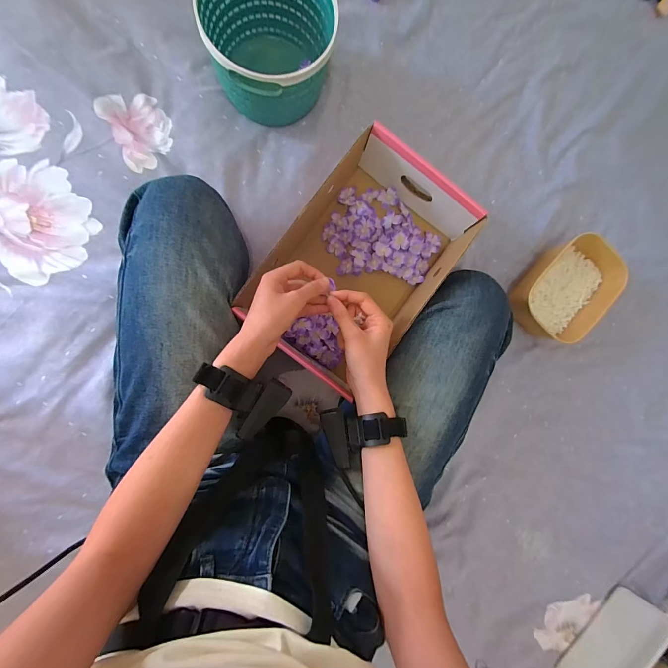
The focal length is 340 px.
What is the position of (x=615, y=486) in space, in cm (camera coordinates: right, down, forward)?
(50.6, 27.5, 60.9)

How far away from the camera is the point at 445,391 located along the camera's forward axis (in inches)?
16.87

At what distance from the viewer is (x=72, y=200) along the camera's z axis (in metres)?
0.48

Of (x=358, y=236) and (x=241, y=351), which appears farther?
(x=358, y=236)

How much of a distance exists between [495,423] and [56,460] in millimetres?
670

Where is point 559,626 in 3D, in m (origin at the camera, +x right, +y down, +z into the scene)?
(0.388, 0.502, 0.581)

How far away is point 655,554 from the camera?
0.62 meters

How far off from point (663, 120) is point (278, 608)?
36.02 inches

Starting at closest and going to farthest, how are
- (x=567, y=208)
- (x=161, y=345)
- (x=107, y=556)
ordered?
(x=107, y=556)
(x=161, y=345)
(x=567, y=208)

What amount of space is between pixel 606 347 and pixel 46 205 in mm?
927

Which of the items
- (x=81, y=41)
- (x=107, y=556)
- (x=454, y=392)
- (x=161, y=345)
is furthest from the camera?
(x=81, y=41)

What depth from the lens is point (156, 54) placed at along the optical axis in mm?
504

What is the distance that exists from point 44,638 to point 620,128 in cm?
94.0

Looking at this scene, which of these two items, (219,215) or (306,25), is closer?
(219,215)

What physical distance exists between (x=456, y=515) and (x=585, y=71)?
30.84 inches

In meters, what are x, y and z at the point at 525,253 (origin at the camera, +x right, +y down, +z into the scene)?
(0.327, -0.137, 0.576)

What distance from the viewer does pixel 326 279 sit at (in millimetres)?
415

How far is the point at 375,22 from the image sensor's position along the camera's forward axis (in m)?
0.54

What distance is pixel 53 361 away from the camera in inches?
18.91

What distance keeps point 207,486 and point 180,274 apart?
0.786 feet

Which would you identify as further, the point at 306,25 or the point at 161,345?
the point at 306,25

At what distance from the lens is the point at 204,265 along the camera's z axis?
408mm

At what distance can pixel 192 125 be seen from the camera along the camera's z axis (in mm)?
506
